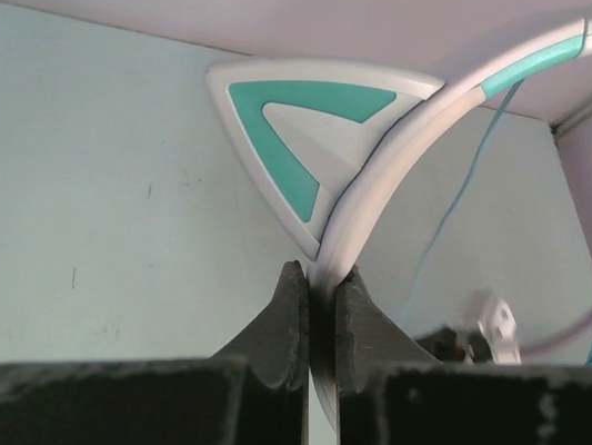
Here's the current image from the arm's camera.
distance camera the headband seen at (435,128)
Give it in mm. No need to be exact.
Answer: 107 millimetres
Distance of the point at (30,83) from camera < 1000 millimetres? Write 1 for yes and 0 for no.
Answer: 1
Please determine how far apart the point at (422,230) and the headband seen at (435,128) are. Give it in mm. No need to be exact.
Answer: 671 millimetres
Of the two, the point at (52,88) and the point at (587,122), which one is farther back?
Answer: the point at (587,122)
What distance separates the point at (587,122) from the point at (52,88)? Give it in mm. No need to be exact.
Answer: 994 millimetres
Quick check: how far is the point at (30,83) from the point at (438,306)? Give it in mm. No need to be exact.
Answer: 643 millimetres
Depth of the point at (530,358) from the viewer? Give it in mm. No need to be exact.
Answer: 721 millimetres
Estimate the distance between the camera and the point at (422,230). Give it in mm. No need to be exact.
Answer: 754 millimetres
